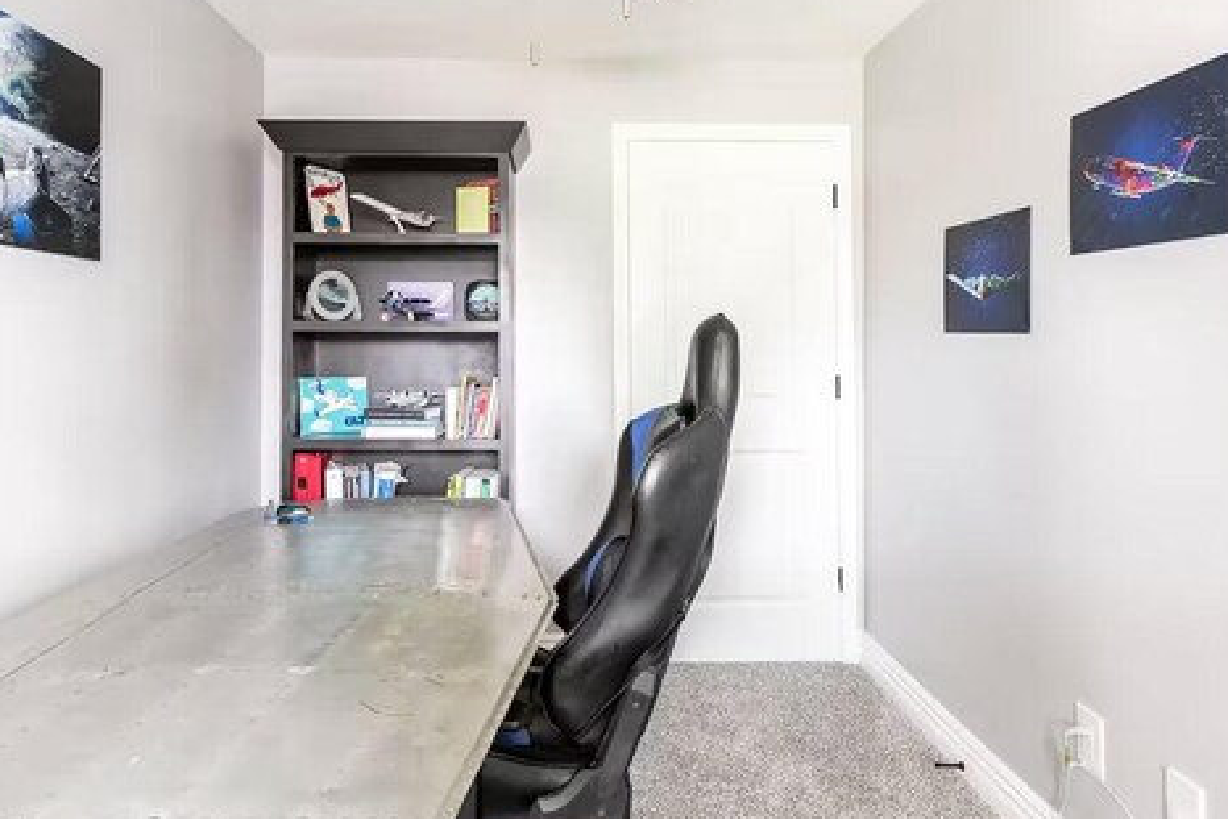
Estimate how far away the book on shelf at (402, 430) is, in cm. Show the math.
Endpoints: (362, 430), (441, 430)
Real size ~ 27.9 cm
Size in the image = 441 - 362 = 79 px
Focal length ~ 860 px
Distance from the camera = focal length * real size / size in the image = 860 * 27.9 / 79 = 303.7 cm
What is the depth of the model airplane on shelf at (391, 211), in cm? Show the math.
Endpoints: (349, 196), (435, 223)
Real size ~ 33.0 cm
Size in the image = sqrt((435 - 349)**2 + (223 - 196)**2) = 90 px
Distance from the camera = focal length * real size / size in the image = 860 * 33.0 / 90 = 315.3 cm
